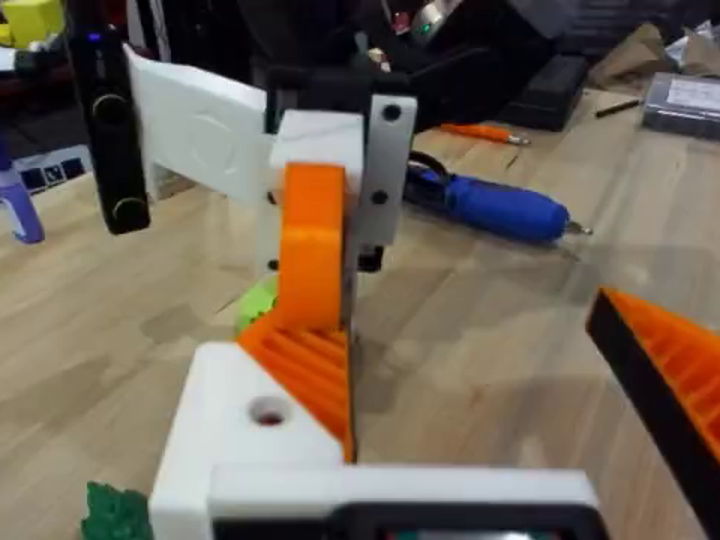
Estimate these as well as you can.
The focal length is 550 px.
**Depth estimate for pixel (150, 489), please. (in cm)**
Approx. 31.8 cm.

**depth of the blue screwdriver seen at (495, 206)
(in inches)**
Approx. 20.5 in.

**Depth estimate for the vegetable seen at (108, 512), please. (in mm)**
Approx. 274 mm.

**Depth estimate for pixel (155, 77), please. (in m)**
Approx. 0.274 m.

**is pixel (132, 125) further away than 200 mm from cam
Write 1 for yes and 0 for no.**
1

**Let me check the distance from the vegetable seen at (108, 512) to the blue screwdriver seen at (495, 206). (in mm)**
Approx. 401 mm.

